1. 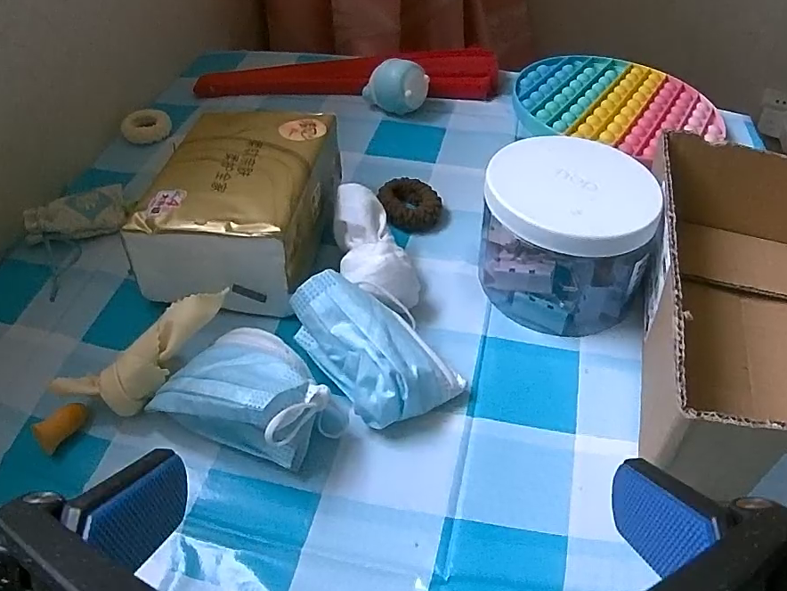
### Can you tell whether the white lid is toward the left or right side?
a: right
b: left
a: right

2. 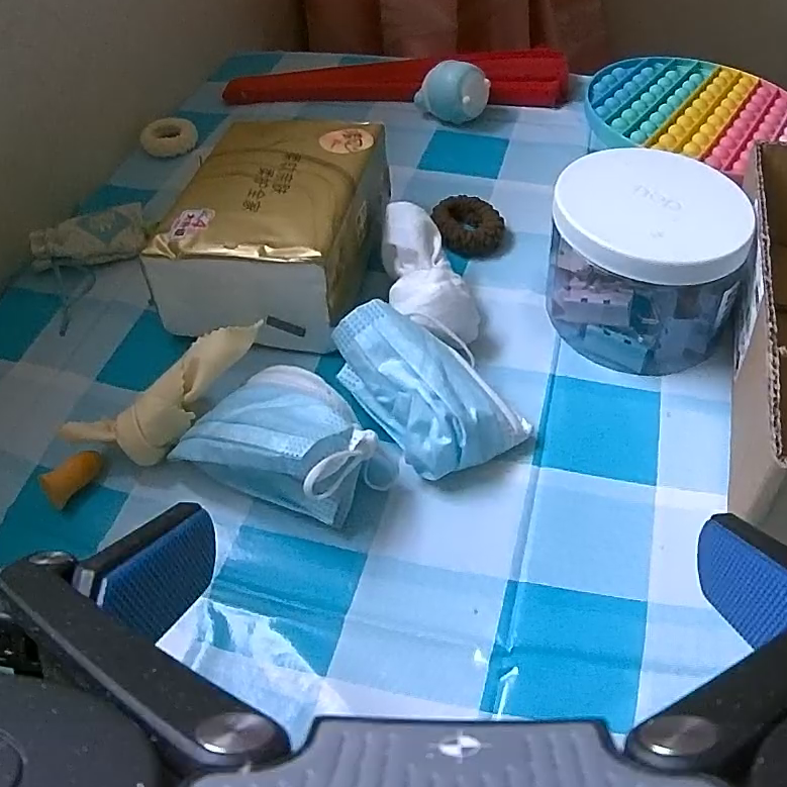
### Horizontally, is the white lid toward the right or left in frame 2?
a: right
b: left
a: right

